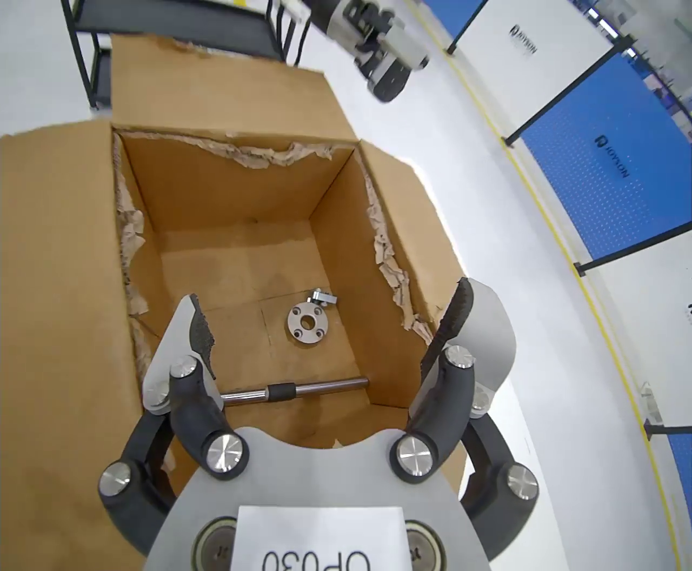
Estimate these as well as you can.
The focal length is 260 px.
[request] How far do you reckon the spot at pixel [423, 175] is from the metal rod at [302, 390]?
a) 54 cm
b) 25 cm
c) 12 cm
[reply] a) 54 cm
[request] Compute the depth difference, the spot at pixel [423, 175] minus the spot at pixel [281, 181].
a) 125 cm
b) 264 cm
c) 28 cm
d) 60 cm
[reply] c) 28 cm
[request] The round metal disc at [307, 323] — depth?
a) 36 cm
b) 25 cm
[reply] a) 36 cm
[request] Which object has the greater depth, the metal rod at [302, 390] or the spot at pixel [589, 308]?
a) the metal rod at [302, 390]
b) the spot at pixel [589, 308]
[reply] b) the spot at pixel [589, 308]
